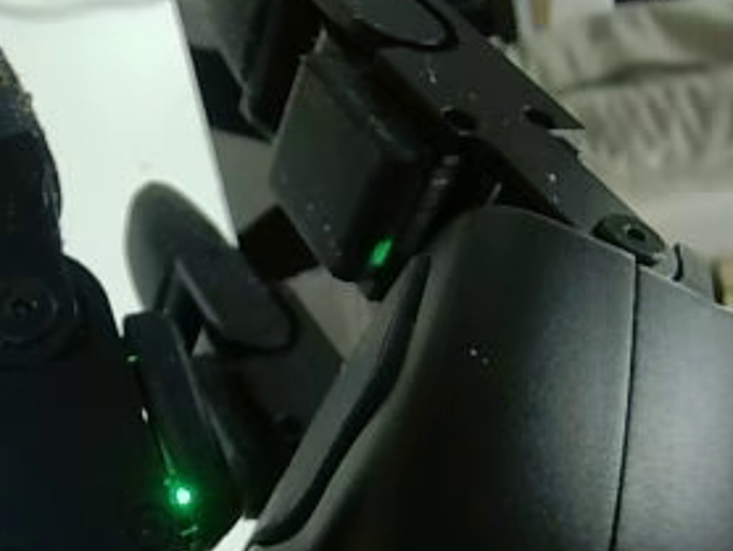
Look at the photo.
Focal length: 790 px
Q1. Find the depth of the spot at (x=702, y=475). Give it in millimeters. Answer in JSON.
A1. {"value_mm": 72}

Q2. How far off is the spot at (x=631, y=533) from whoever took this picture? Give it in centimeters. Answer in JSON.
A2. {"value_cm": 6.5}

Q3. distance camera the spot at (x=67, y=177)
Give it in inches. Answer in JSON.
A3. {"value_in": 15.1}

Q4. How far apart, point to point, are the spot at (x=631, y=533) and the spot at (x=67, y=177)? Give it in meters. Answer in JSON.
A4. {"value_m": 0.367}

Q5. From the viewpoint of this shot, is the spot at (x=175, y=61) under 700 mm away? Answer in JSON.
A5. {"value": true}

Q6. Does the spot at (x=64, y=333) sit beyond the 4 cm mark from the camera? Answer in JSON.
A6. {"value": true}

